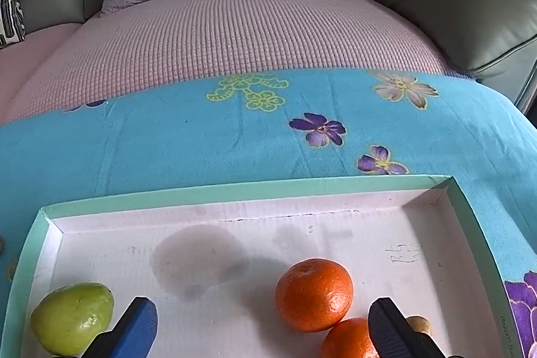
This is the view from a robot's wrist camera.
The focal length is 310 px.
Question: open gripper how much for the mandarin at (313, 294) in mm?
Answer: approximately 38 mm

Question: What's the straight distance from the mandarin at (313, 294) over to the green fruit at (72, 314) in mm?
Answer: approximately 121 mm

